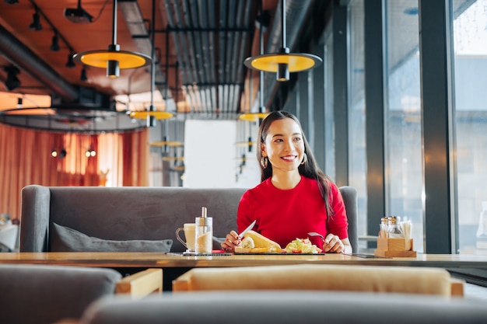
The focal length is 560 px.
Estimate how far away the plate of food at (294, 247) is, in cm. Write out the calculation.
Edge pixels: (234, 250), (322, 251)
True size: about 33.8 cm
Apparent size = sqrt((322 - 234)^2 + (251 - 250)^2) = 88 px
Depth = focal length * true size / apparent size = 560 * 33.8 / 88 = 215.1 cm
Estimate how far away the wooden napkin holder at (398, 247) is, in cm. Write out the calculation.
Edge pixels: (374, 251), (416, 252)
True size: about 14.9 cm
Apparent size = sqrt((416 - 374)^2 + (252 - 251)^2) = 42 px
Depth = focal length * true size / apparent size = 560 * 14.9 / 42 = 198.7 cm
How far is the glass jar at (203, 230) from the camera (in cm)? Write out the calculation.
Edge pixels: (203, 206), (203, 254)
True size: about 18.4 cm
Apparent size = 254 - 206 = 48 px
Depth = focal length * true size / apparent size = 560 * 18.4 / 48 = 214.7 cm
